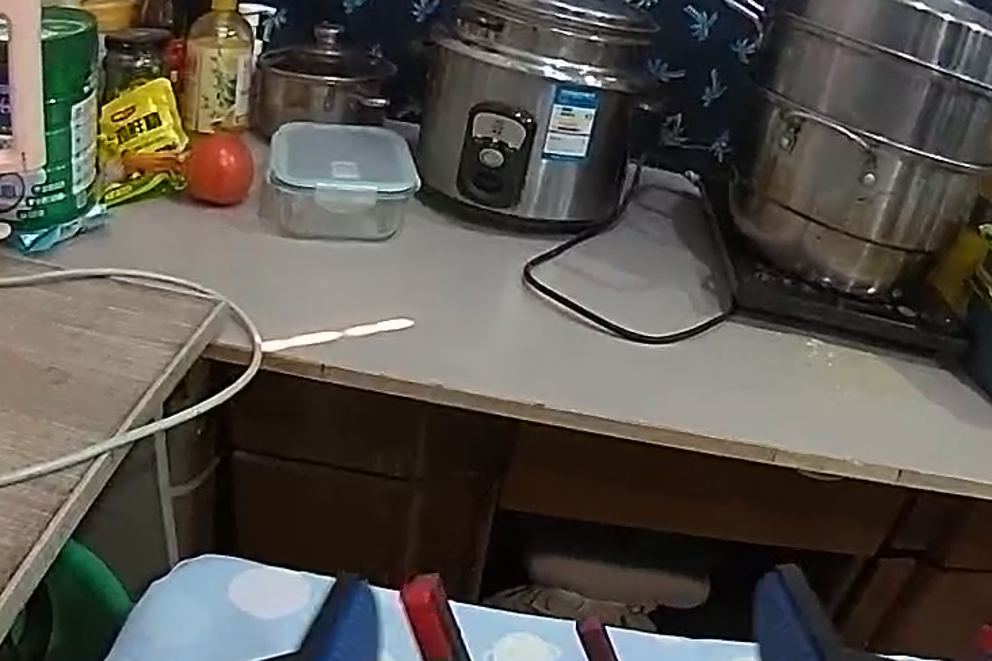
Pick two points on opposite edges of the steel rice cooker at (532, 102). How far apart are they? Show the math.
True size ≈ 24.2 cm
Edge pixels: (428, 66), (639, 140)
Size in pixels = sqrt((639 - 428)^2 + (140 - 66)^2) = 224 px
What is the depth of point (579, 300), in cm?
78.7
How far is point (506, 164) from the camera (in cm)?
83.3
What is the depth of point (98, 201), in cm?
71.5
